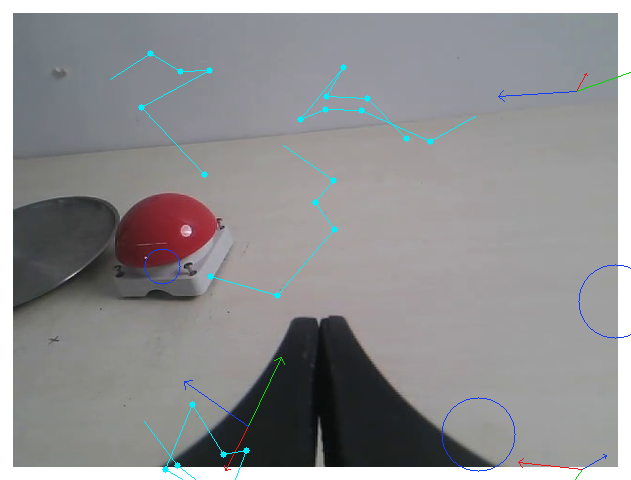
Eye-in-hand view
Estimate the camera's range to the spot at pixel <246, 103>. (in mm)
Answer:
~697 millimeters.
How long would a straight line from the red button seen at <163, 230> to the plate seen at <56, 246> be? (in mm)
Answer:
~192 millimeters.
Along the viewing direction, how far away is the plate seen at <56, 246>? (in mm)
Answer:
~517 millimeters.
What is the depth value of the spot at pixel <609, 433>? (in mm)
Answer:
~274 millimeters.
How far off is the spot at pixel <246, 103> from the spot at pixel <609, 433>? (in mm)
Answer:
~587 millimeters.
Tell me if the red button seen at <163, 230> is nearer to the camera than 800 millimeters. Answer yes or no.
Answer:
Yes.
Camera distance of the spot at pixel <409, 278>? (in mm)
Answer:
~404 millimeters.
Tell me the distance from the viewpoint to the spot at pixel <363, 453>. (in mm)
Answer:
~63 millimeters.
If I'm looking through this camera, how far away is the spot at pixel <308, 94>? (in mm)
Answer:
~683 millimeters.
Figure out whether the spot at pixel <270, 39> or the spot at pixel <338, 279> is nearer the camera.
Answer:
The spot at pixel <338, 279>.
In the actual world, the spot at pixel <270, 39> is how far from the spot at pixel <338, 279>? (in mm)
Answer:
~383 millimeters.
